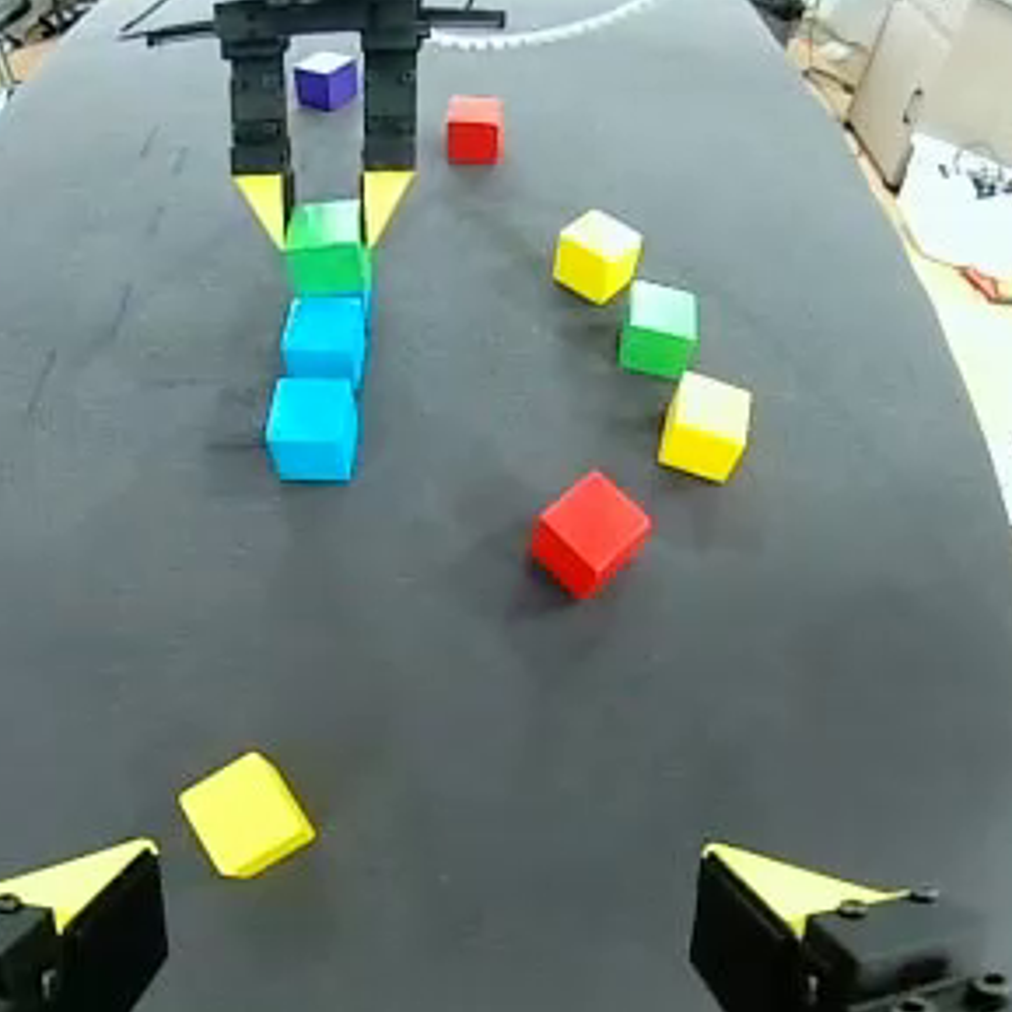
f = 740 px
> If the photo is flipped horizontally, on which side of the blue cube located at (316, 411) would the red cube located at (590, 534) appear: left or right?
Left
> Does the red cube located at (590, 534) sit sideways between the blue cube located at (316, 411) and the image's left edge?
No
